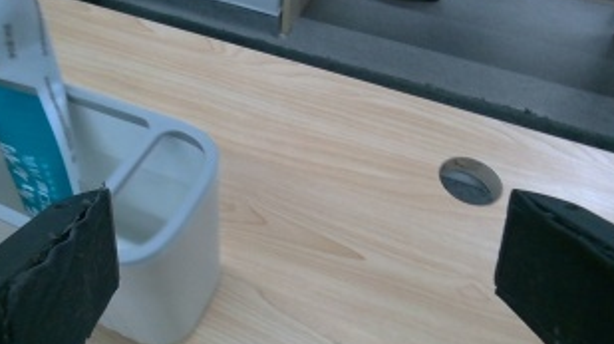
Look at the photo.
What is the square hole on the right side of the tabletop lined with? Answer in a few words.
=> The hole is round, not square
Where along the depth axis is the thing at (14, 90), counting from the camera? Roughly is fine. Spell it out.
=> Eight inches.
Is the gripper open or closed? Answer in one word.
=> Open
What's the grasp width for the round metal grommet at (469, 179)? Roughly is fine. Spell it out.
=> Two inches.
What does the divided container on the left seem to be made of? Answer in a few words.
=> Smooth plastic
